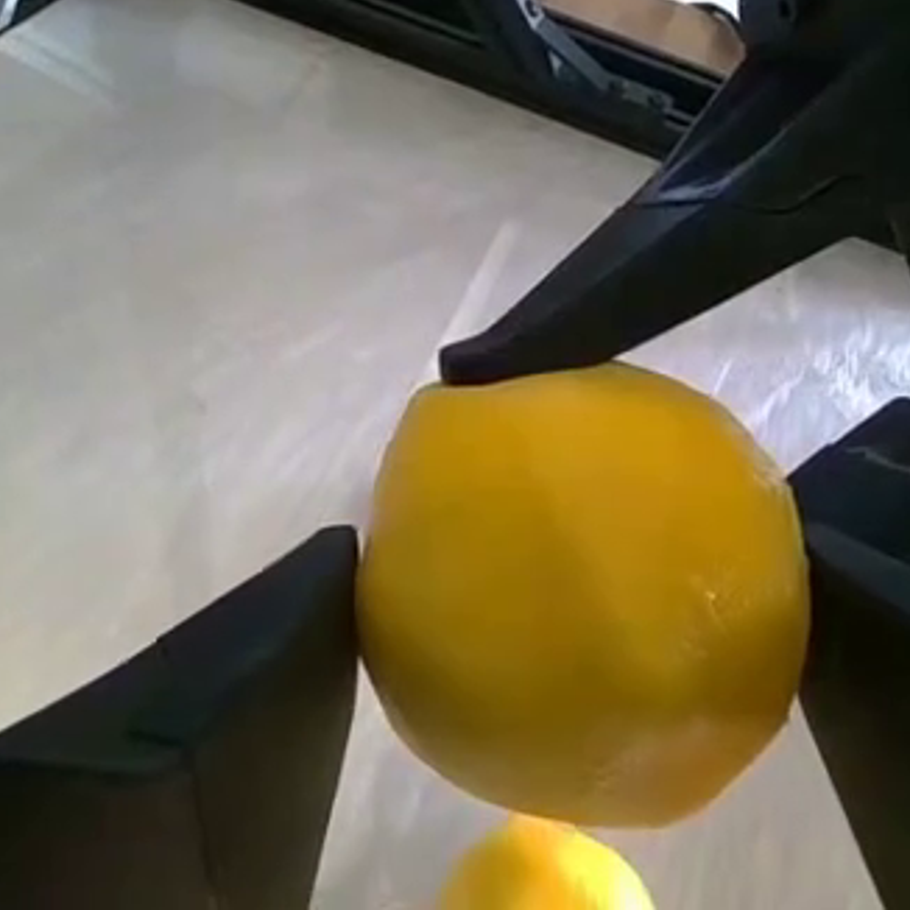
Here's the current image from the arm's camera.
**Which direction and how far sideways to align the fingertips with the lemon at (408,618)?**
Left: 0.020 metres

